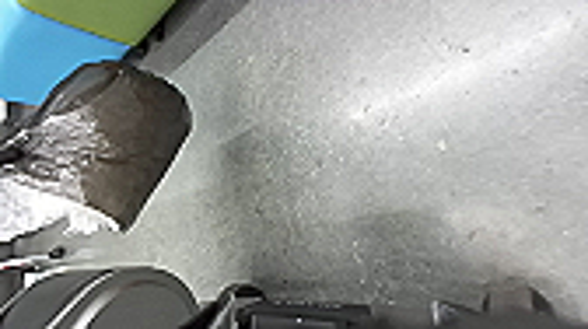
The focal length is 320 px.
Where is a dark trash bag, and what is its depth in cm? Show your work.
Pixel: (92, 148)
Edge pixels: (67, 197), (124, 65)
Size in the image = sqrt((124 - 67)^2 + (197 - 65)^2) = 144 px
Real size ≈ 26.0 cm
Distance from the camera = focal length * real size / size in the image = 320 * 26.0 / 144 = 57.8 cm
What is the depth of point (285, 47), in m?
0.83
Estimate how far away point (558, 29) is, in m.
0.50
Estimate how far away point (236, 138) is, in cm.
92.6
